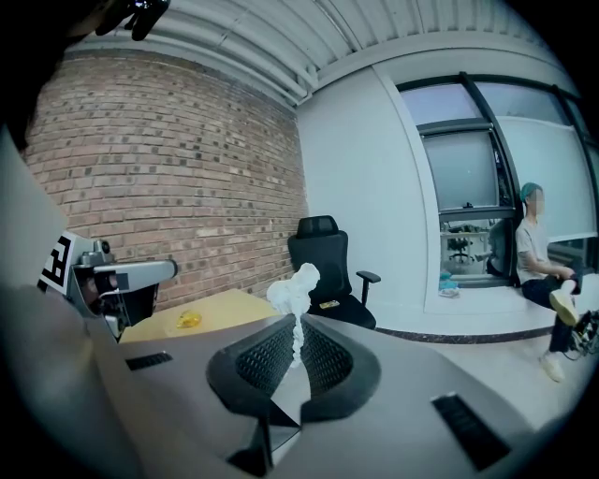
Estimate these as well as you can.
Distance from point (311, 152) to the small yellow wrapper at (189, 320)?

Approx. 1678mm

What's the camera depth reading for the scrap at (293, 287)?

Approx. 127mm

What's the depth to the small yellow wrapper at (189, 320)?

Approx. 381mm

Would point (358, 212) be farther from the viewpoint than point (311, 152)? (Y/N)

N

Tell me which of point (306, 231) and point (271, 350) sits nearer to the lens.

Point (271, 350)

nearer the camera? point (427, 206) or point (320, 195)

Point (427, 206)

